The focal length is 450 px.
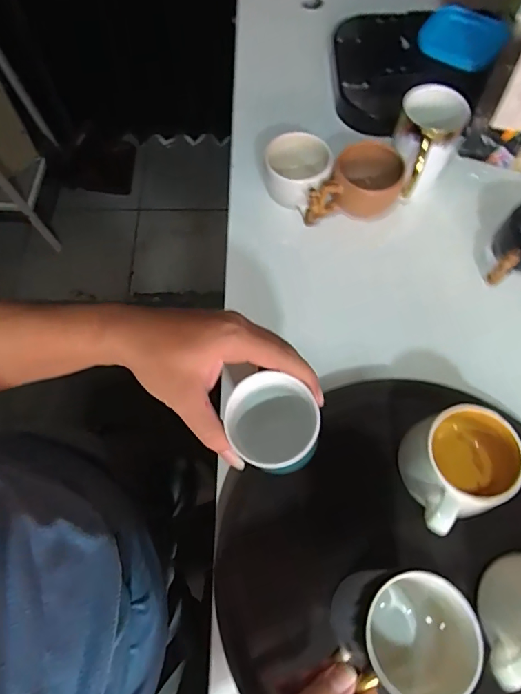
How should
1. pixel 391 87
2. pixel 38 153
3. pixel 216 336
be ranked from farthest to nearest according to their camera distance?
pixel 38 153, pixel 391 87, pixel 216 336

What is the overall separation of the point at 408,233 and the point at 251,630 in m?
0.496

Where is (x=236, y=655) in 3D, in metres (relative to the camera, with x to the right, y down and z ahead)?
(-0.020, 0.259, 0.375)

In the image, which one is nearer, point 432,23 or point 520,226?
point 520,226

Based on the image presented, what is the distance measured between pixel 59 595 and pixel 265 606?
193mm

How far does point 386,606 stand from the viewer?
14.53 inches

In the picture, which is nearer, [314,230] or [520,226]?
[520,226]

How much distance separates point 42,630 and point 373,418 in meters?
0.324

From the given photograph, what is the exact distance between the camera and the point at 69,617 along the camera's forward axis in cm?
27.0

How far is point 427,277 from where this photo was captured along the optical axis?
0.622 meters

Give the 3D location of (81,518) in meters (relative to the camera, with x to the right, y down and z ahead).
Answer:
(-0.126, 0.121, 0.313)

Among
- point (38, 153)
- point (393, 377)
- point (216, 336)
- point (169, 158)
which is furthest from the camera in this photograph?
point (169, 158)

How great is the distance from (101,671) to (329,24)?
2.680 feet

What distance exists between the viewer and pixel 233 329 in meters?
0.306

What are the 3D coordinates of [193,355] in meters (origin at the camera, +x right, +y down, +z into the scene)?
(-0.045, 0.006, 0.306)

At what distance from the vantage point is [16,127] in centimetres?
145.1

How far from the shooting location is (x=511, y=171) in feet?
1.930

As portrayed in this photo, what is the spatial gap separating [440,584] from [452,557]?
126mm

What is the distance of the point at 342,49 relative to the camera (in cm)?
65.6

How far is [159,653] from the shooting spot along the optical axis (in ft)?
1.245

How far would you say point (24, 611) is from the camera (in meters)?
0.244

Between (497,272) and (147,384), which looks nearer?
(147,384)

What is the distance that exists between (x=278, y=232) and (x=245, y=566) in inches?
16.17
